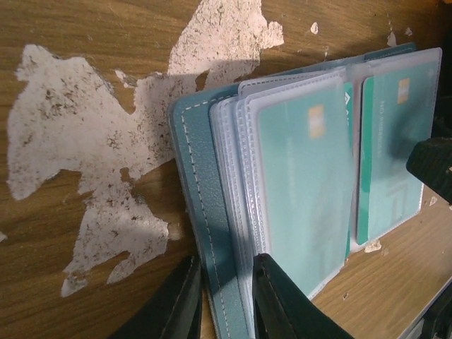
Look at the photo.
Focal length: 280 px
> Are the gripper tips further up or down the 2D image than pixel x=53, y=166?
down
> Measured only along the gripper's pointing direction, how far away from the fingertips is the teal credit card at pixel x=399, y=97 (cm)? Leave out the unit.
5.8
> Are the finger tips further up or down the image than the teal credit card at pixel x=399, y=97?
down
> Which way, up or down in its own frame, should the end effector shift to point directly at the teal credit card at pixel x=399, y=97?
up
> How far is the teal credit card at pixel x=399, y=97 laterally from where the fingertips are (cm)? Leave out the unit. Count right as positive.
8.0
